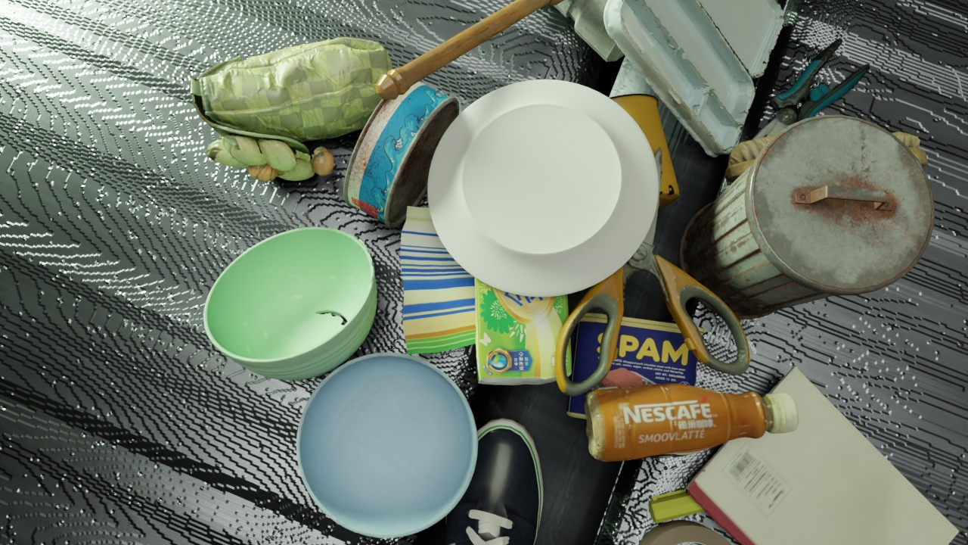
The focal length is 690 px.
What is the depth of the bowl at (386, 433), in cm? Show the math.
Endpoints: (386, 352), (386, 537)
Real size ~ 16.2 cm
Size in pixels = 537 - 352 = 185 px
Distance = focal length * real size / size in pixels = 690 * 16.2 / 185 = 60.4 cm
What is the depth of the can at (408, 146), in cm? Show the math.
Endpoints: (425, 83), (369, 215)
Real size ~ 12.9 cm
Size in pixels = sqrt((425 - 369)**2 + (215 - 83)**2) = 143 px
Distance = focal length * real size / size in pixels = 690 * 12.9 / 143 = 62.2 cm
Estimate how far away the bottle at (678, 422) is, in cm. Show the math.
Endpoints: (586, 426), (798, 411)
Real size ~ 17.3 cm
Size in pixels = sqrt((798 - 586)**2 + (426 - 411)**2) = 213 px
Distance = focal length * real size / size in pixels = 690 * 17.3 / 213 = 56.0 cm
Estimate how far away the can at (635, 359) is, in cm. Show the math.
Endpoints: (572, 363), (697, 363)
Real size ~ 11.3 cm
Size in pixels = 697 - 572 = 125 px
Distance = focal length * real size / size in pixels = 690 * 11.3 / 125 = 62.4 cm
